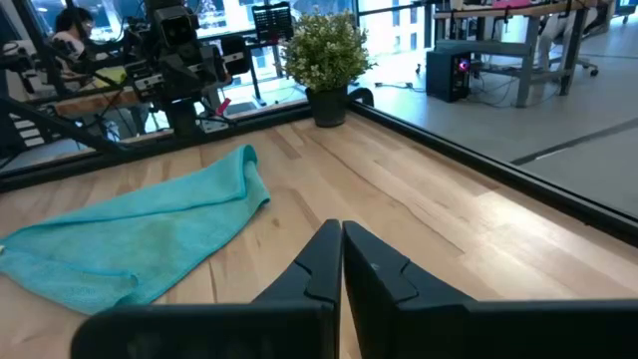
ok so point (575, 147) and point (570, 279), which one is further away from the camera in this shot Point (575, 147)
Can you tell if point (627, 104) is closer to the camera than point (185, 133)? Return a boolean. False
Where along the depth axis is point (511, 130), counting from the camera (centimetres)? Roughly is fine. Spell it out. Two hundred sixty-five centimetres
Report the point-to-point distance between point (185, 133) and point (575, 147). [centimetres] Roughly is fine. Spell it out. Two hundred sixty-two centimetres
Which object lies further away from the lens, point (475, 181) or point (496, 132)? Point (496, 132)
